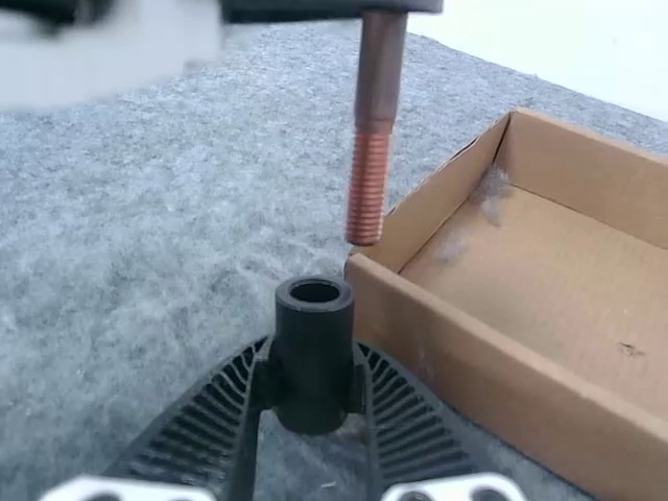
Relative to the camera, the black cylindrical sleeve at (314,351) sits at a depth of 10.9cm.
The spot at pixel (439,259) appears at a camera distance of 21.5cm.
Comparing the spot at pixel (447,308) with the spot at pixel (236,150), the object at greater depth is the spot at pixel (236,150).
